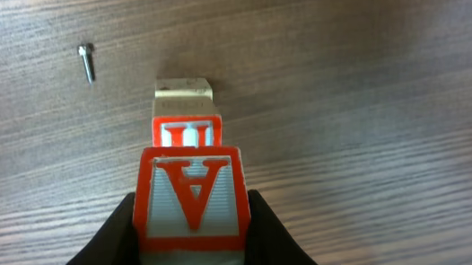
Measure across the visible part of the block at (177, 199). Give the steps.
Real span ≈ 3.0 cm
Opposite edges: (135, 200), (246, 198)
Span in the image = sqrt((246 - 135)^2 + (200 - 198)^2) = 111 px
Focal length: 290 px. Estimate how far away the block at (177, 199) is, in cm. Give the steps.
Distance = focal length * real span / span in the image = 290 * 3.0 / 111 = 7.8 cm
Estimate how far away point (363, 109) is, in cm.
20.2
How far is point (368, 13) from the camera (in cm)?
18.2
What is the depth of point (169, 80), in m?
0.176
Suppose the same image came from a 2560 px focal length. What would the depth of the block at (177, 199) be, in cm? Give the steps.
Distance = focal length * real span / span in the image = 2560 * 3.0 / 111 = 69.2 cm
